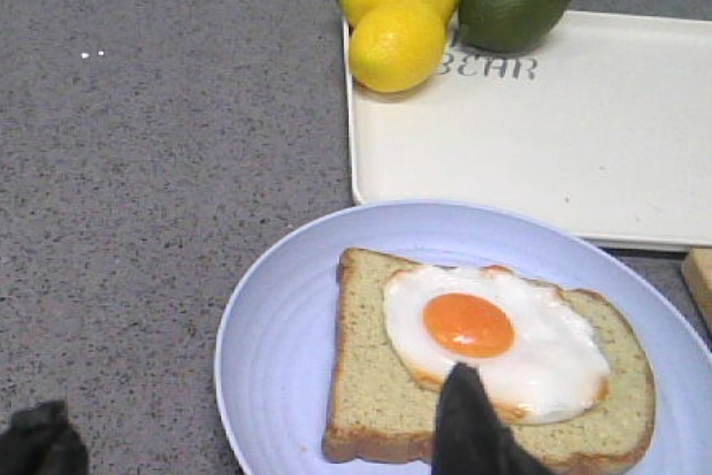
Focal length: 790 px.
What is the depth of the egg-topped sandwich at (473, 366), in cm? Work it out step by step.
Real size: about 14.1 cm
Edges: (337, 354), (653, 383)
Size in pixels = sqrt((653 - 337)^2 + (383 - 354)^2) = 317 px
Distance = focal length * real size / size in pixels = 790 * 14.1 / 317 = 35.1 cm
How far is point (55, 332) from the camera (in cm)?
38.7
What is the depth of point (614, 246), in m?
0.446
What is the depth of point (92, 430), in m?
0.350
